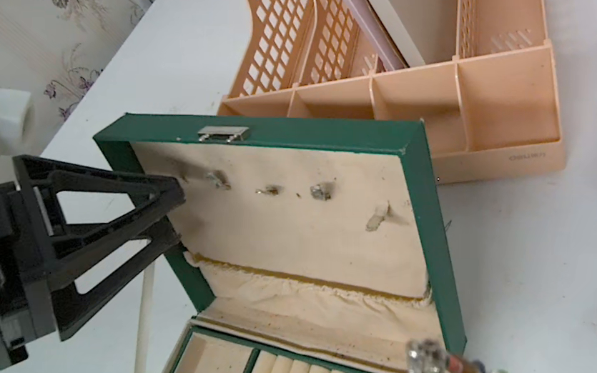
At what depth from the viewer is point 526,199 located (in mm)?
401

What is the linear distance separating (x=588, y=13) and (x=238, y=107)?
0.394 meters

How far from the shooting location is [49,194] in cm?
29.2

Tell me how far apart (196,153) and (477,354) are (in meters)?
0.248

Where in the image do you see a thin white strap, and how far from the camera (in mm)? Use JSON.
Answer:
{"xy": [143, 339], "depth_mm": 524}

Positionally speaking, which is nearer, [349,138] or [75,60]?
[349,138]

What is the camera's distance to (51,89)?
2.788 feet

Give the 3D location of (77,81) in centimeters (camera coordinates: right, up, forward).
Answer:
(-34.3, 16.4, 87.5)

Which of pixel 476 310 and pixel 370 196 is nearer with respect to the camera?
pixel 370 196

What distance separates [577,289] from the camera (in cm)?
34.7

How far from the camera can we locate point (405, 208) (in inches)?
10.73

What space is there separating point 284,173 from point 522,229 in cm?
22.0

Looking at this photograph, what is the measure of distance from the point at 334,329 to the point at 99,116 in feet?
1.798

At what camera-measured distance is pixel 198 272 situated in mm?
435

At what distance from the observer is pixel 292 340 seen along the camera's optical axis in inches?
15.23

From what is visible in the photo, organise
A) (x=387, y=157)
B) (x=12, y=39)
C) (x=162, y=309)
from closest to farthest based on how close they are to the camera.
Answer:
(x=387, y=157)
(x=162, y=309)
(x=12, y=39)

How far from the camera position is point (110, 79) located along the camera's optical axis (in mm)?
824

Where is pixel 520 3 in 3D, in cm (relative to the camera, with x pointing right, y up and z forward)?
(26.3, 20.3, 51.4)
